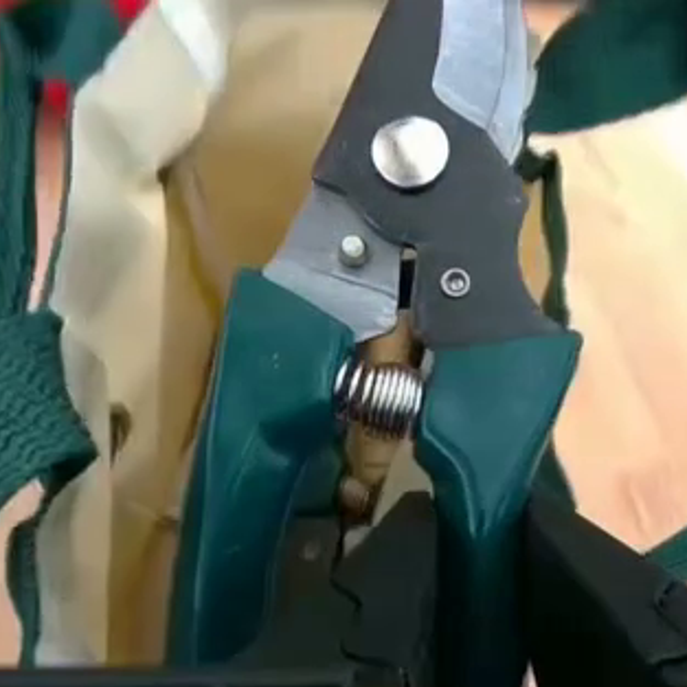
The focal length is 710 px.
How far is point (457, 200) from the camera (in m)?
0.104
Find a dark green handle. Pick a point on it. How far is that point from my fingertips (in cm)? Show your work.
Where the fingertips would meet: pixel (475, 522), depth ≈ 10.9 cm
Dark green handle: pixel (284, 343), depth ≈ 10.2 cm
Forward = object depth - fingertip depth = 10.2 - 10.9 = -0.7 cm
Right of the fingertips ≈ -2.8 cm
Down from the fingertips ≈ -2.7 cm
Total distance = √(forward² + right² + down²) = √((-0.7)² + (-2.8)² + (-2.7)²) = 4.0 cm
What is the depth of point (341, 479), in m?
0.104
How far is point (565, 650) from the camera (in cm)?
7.9
